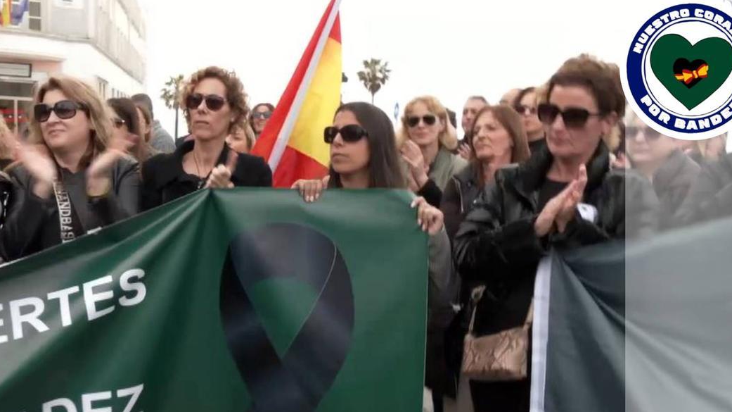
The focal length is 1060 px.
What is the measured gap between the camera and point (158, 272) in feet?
12.1

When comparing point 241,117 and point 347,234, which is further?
point 241,117

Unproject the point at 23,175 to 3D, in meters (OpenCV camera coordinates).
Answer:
(-1.27, -0.12, 3.93)

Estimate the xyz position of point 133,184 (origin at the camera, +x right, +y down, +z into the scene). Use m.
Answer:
(-0.93, -0.08, 4.21)

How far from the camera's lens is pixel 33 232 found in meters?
3.80

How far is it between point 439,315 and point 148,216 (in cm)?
115

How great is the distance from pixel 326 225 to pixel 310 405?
653 mm

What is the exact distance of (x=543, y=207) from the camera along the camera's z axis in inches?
144

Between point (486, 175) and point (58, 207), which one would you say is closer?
point (58, 207)

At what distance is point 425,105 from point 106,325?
3383 mm

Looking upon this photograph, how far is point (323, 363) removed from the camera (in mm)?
3719

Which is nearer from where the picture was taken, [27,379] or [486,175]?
[27,379]

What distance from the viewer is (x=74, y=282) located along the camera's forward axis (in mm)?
3578

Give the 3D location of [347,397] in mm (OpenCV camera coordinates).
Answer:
(-66, 667, 3698)

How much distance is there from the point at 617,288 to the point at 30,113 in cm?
236

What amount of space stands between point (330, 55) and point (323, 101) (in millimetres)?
292

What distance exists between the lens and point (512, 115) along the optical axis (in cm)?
546

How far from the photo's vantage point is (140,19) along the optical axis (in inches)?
1528

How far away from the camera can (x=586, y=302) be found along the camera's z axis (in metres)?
3.59

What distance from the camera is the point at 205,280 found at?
3732 millimetres

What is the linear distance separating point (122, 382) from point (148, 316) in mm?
237
